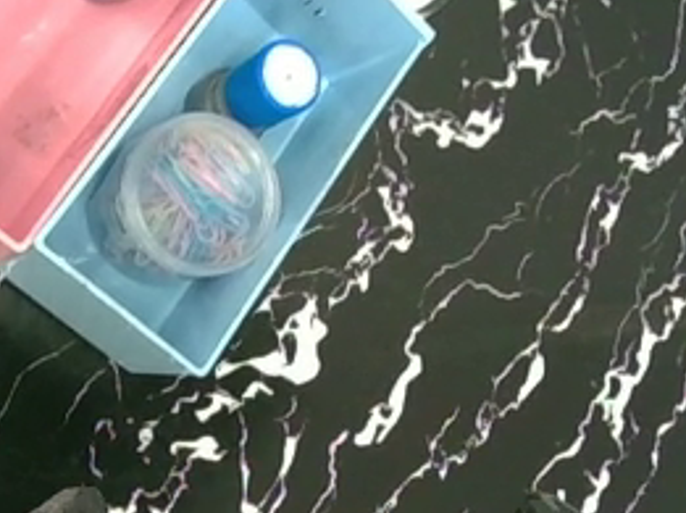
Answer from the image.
The surface at <156, 493> lies at a distance from the surface at <519, 127> of about 25.9 cm.
The range offset of the surface at <448, 324> beyond the surface at <214, 82> is 7.4 cm.
The surface at <484, 419> sits 49.9 cm from the camera.
The image puts the surface at <379, 185> at a depth of 48.7 cm.
Looking through the camera, the surface at <519, 127> is about 53.2 cm away.
Along the camera's viewing axis, the surface at <156, 493> is 41.4 cm out.
The surface at <145, 317> appears at a camera distance of 41.5 cm.
The straight-line distance between the surface at <448, 324> and the surface at <379, 185> is 7.4 cm.
